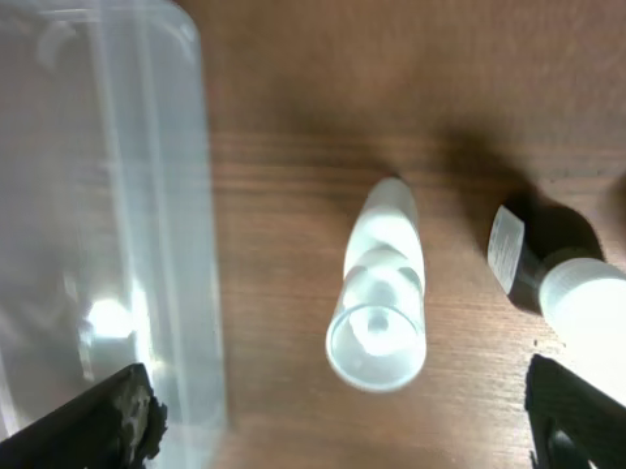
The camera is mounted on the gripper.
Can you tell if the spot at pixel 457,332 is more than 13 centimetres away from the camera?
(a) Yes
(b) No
a
